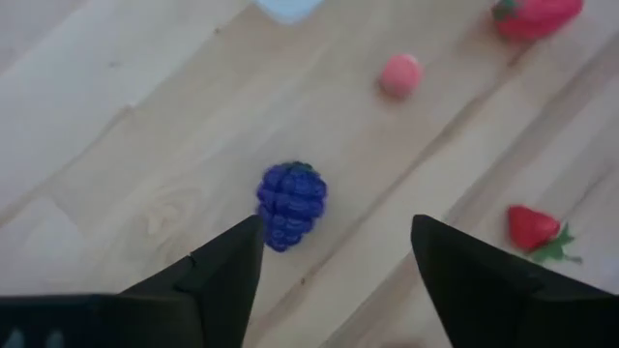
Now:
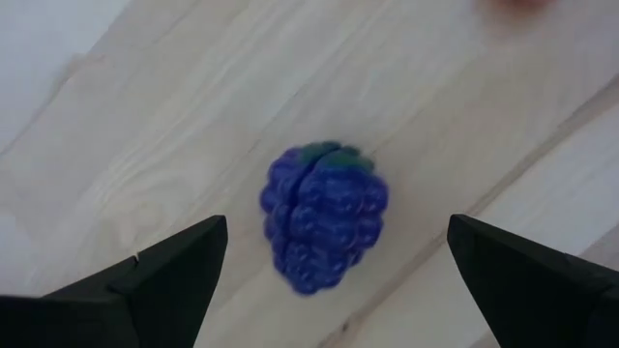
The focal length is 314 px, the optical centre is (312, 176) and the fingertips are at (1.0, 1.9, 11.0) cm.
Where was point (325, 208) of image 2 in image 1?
[294, 195]
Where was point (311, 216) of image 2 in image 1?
[287, 198]
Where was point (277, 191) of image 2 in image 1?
[267, 187]
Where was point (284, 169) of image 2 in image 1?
[272, 174]
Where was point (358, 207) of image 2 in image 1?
[311, 194]
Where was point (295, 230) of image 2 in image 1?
[277, 208]
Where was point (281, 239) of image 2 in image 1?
[269, 214]
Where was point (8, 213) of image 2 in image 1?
[63, 211]
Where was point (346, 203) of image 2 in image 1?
[306, 191]
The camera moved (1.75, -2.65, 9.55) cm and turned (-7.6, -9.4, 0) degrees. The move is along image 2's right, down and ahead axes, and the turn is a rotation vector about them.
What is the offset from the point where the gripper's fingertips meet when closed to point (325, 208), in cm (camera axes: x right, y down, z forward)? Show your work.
Match in image 1: (294, 195)
Lens distortion: small
Corrected for the turn = (294, 195) rotated by (7.6, 9.4, 0) degrees = (346, 153)
Parallax in y = 153 - 208 = -55 px
Pixels from centre = 153 - 176 = -23 px
Depth = (focal length * move down - pixels from centre * move ahead) / parallax = (314 * (-2.65) - (-23) * 9.55) / (-55) = (-832.1 - (-219.65)) / (-55) = -612.45 / (-55) = 11.1 cm
Right of the camera = (x - centre x) * depth / focal length = (325 - 312) * 11.1 / 314 = 0.5 cm
Down from the camera = (y - centre y) * depth / focal length = (208 - 176) * 11.1 / 314 = 1.1 cm
Offset = (right, down, depth) - fingertips = (0.5, 1.1, 11.1) - (1.0, 1.9, 11.0) = (-0.5, -0.8, 0.1) cm
Between the fingers? yes
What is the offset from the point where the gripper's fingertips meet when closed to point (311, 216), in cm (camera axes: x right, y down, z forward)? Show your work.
Match in image 1: (287, 198)
Lens distortion: small
Corrected for the turn = (287, 198) rotated by (7.6, 9.4, 0) degrees = (339, 156)
Parallax in y = 156 - 216 = -60 px
Pixels from centre = 156 - 176 = -20 px
Depth = (focal length * move down - pixels from centre * move ahead) / parallax = (314 * (-2.65) - (-20) * 9.55) / (-60) = (-832.1 - (-191)) / (-60) = -641.1 / (-60) = 10.7 cm
Right of the camera = (x - centre x) * depth / focal length = (311 - 312) * 10.7 / 314 = 0.0 cm
Down from the camera = (y - centre y) * depth / focal length = (216 - 176) * 10.7 / 314 = 1.4 cm
Offset = (right, down, depth) - fingertips = (0.0, 1.4, 10.7) - (1.0, 1.9, 11.0) = (-1.0, -0.5, -0.3) cm
Between the fingers? yes
